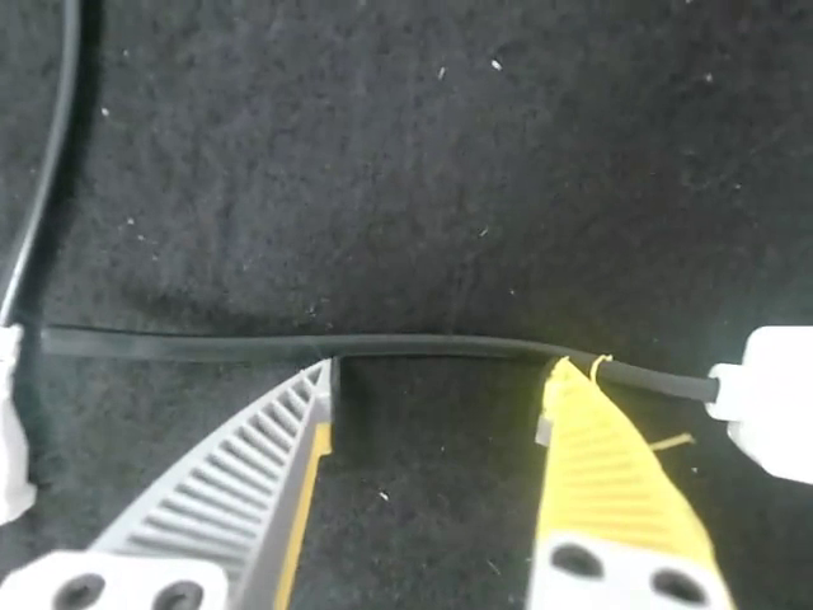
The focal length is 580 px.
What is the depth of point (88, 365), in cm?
11.8
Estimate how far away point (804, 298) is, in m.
0.123
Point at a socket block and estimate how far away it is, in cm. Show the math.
Location: (774, 400)
Edge pixels: (759, 328), (759, 464)
Span in pixels = 464 - 328 = 136 px
True span ≈ 2.7 cm
Distance from the camera = focal length × true span / span in pixels = 580 × 2.7 / 136 = 11.5 cm
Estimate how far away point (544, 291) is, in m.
0.120
